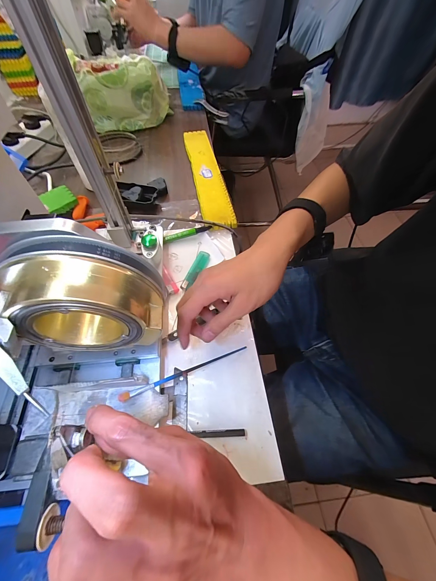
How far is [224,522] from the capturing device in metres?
0.149

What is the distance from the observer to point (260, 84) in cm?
89.6

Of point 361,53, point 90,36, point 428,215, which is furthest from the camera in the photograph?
point 361,53

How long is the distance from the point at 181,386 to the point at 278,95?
102.8 cm

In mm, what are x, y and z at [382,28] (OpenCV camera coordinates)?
(759, -1222, 1122)

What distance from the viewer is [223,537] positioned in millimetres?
143

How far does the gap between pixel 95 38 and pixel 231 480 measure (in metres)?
1.178

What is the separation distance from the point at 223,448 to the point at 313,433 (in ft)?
0.551

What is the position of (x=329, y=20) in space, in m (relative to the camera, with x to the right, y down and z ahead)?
(0.337, -0.823, 0.728)

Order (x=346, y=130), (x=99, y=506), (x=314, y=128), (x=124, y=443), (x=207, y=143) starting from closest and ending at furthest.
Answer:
(x=99, y=506), (x=124, y=443), (x=207, y=143), (x=314, y=128), (x=346, y=130)

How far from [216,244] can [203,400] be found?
254mm

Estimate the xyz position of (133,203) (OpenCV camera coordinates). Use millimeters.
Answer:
(-163, -165, 449)

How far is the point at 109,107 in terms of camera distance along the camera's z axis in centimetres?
58.1

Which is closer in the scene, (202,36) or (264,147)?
(202,36)

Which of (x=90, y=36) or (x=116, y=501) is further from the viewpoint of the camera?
(x=90, y=36)

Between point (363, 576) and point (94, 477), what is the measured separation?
19.3 cm

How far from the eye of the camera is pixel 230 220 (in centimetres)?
44.6

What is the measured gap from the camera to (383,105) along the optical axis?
1.487 meters

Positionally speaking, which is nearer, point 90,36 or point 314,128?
point 90,36

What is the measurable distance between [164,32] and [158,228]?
0.759 m

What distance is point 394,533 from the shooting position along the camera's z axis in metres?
0.868

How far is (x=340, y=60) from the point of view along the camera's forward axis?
120.4cm

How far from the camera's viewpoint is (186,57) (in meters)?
0.704
